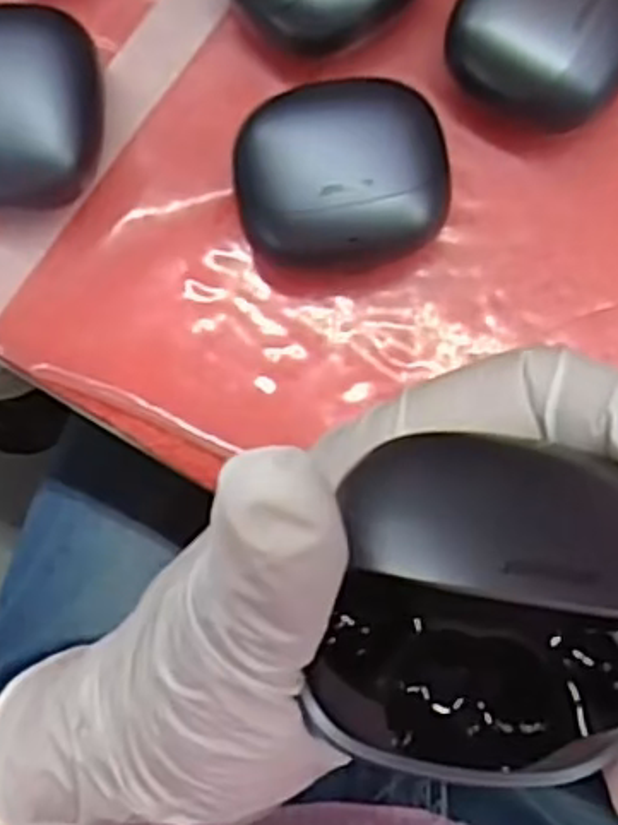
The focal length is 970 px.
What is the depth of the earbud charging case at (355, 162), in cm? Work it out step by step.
Edge pixels: (232, 168), (449, 168)
Actual size ≈ 5.9 cm
Apparent size = 449 - 232 = 217 px
Distance from the camera = focal length · actual size / apparent size = 970 · 5.9 / 217 = 26.4 cm
